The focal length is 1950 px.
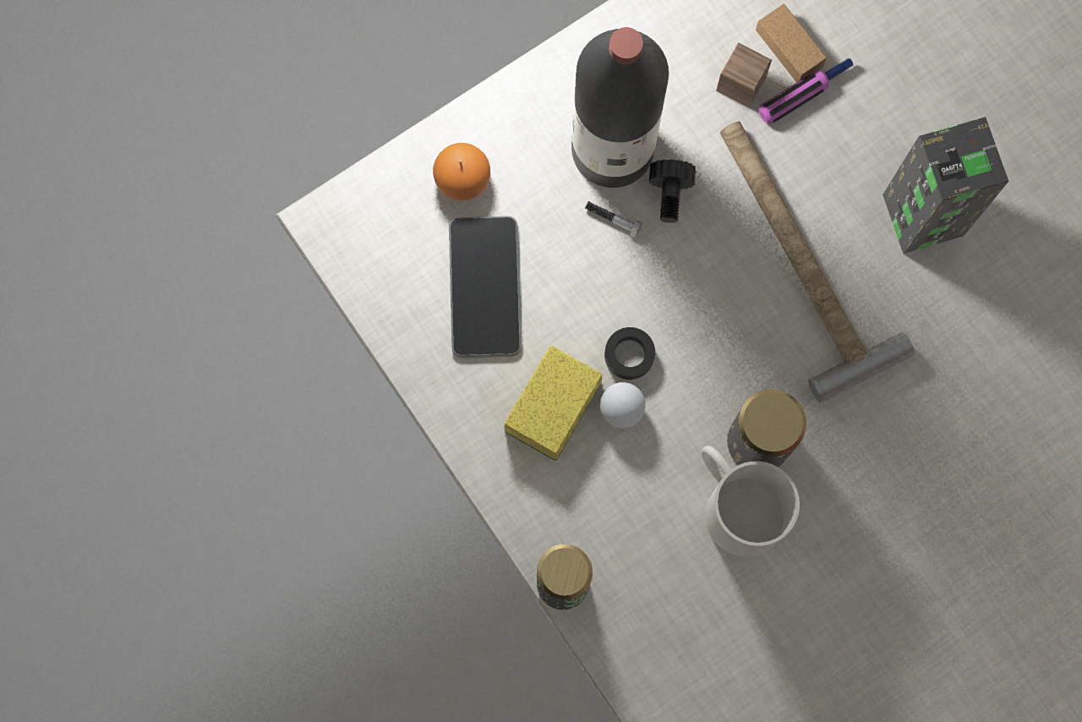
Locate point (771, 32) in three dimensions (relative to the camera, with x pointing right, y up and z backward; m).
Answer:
(0.244, 0.348, -2.066)

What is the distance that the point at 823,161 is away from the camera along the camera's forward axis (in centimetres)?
206.7

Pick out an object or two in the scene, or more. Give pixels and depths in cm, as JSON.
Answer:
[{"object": "bottle", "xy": [618, 106], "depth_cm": 182.3}, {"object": "mug", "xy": [749, 505], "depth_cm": 199.0}]

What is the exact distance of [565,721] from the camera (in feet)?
9.326

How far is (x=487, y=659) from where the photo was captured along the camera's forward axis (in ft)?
9.382

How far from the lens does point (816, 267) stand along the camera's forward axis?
79.51 inches

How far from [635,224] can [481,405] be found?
9.77 inches

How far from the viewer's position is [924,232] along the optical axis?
197.4 centimetres

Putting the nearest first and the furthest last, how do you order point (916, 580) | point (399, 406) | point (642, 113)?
point (642, 113) → point (916, 580) → point (399, 406)

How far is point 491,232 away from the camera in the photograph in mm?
2042

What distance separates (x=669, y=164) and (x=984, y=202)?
323mm

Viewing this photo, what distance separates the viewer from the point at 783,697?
195.6 centimetres

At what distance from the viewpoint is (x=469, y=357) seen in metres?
2.019

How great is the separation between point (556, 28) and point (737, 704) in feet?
4.630

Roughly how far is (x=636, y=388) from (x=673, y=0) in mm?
436

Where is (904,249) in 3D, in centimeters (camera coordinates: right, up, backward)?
(38.0, 11.6, -203.5)

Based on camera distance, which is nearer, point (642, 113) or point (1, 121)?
point (642, 113)

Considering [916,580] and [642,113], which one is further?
[916,580]
